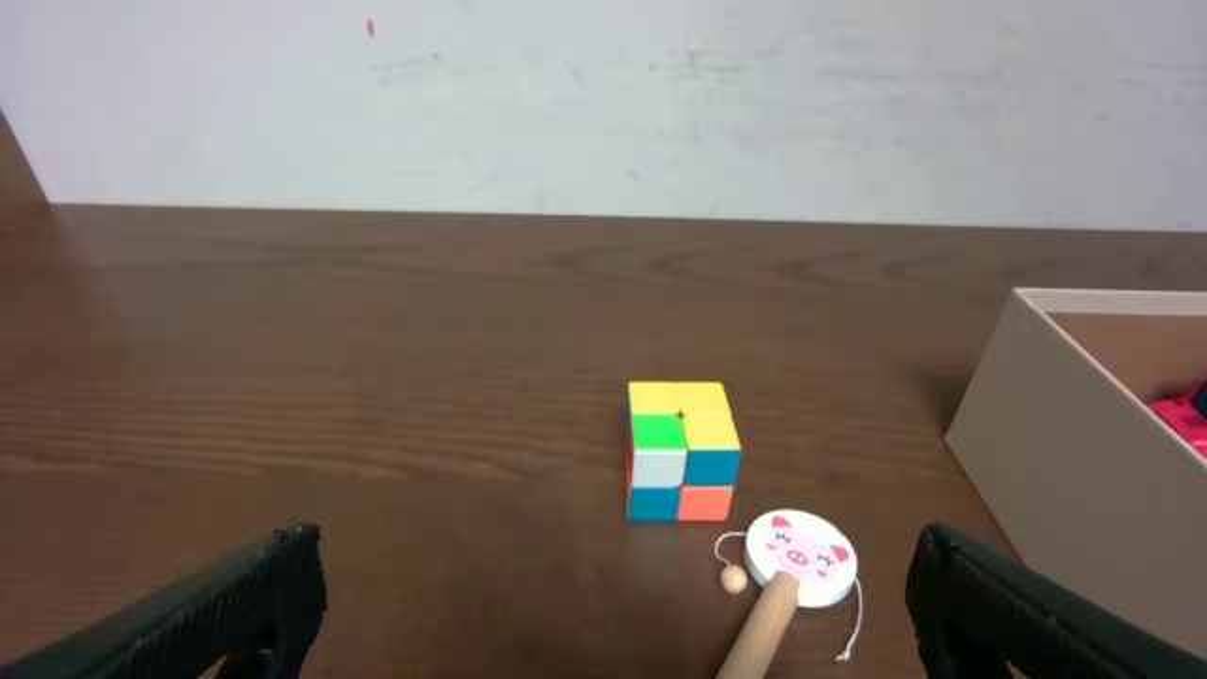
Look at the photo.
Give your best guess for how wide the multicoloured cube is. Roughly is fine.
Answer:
5 cm
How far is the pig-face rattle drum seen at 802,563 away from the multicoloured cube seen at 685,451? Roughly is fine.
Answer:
7 cm
